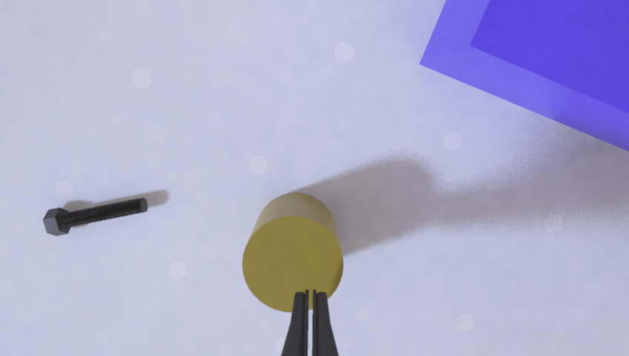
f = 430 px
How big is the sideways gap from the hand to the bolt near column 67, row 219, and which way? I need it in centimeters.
Left 7.7 cm
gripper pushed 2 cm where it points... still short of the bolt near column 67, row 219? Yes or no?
Yes
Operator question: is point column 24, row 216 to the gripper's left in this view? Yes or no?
Yes
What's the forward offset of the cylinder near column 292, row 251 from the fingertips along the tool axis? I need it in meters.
About 0.011 m
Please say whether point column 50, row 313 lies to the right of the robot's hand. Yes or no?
No
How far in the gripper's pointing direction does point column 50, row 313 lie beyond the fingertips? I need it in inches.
About 1.3 in
